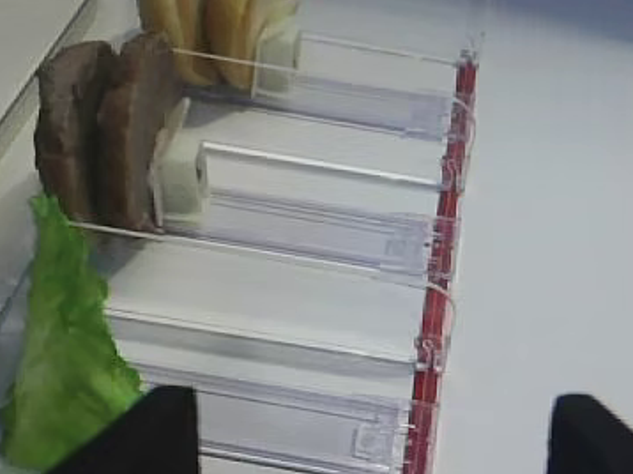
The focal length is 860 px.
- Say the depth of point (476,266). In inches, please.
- 16.5 inches
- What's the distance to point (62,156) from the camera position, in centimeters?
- 34.5 centimeters
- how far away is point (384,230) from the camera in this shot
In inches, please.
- 17.0 inches
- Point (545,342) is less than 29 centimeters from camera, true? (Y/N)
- N
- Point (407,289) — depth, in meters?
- 0.407 meters
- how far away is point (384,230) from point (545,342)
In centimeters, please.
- 9.8 centimeters
